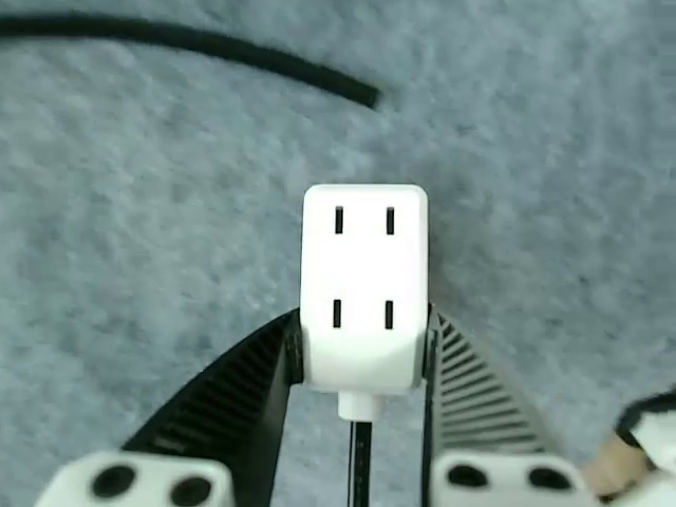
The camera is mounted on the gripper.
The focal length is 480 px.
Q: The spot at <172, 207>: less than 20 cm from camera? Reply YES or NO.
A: YES.
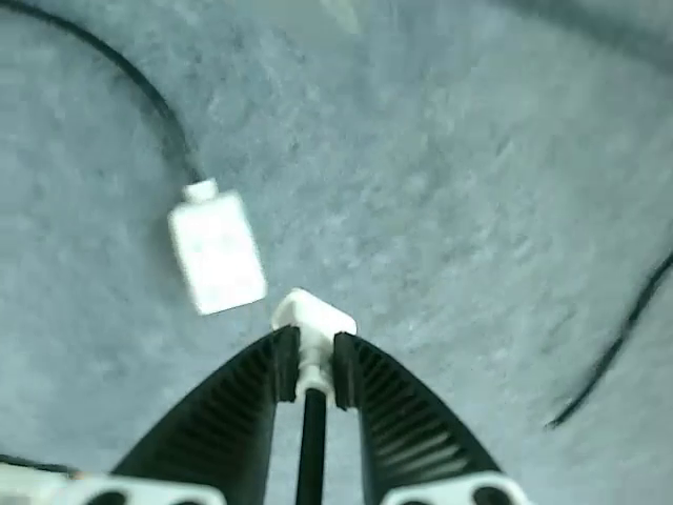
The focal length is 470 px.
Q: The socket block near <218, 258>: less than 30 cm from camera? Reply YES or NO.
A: YES.
